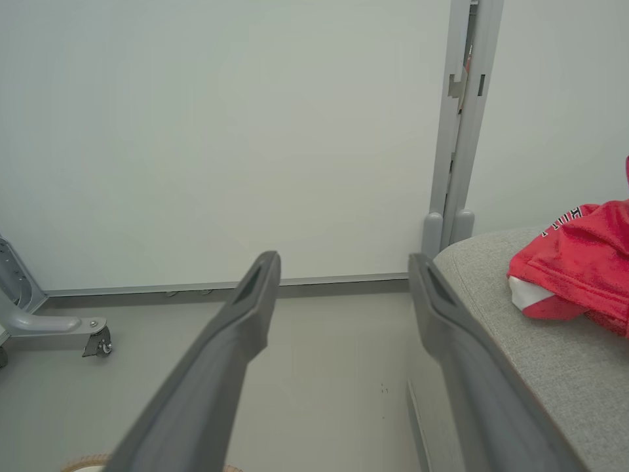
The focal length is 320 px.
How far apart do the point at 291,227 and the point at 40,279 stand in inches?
26.60

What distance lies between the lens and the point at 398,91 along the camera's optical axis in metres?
0.585

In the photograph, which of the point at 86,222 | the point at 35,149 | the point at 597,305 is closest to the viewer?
the point at 597,305

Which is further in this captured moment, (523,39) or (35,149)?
(35,149)

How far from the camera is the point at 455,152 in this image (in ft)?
2.096

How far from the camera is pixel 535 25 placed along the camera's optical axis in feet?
1.706

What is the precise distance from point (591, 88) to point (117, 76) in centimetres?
85.9

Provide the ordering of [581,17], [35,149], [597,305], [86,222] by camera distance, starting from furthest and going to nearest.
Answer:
[86,222], [35,149], [581,17], [597,305]

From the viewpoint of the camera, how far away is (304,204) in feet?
2.293

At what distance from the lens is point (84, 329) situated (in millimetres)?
734

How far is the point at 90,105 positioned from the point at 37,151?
0.165 m

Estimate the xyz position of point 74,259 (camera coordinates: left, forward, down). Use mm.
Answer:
(585, 795, 57)

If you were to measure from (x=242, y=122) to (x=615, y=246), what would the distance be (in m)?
0.583

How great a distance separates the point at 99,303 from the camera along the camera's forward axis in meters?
0.925

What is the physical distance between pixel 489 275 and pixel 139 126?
0.652 metres

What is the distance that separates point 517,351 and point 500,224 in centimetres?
52.8

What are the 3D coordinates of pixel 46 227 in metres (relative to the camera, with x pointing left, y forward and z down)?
(0.616, 0.753, -0.019)

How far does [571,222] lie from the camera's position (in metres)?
0.254

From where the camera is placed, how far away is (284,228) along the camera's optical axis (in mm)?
730

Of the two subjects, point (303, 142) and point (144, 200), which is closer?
point (303, 142)

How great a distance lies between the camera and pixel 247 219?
722 mm

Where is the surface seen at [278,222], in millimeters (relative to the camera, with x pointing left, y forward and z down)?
(78, 722, -30)

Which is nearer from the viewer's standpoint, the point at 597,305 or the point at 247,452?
the point at 597,305
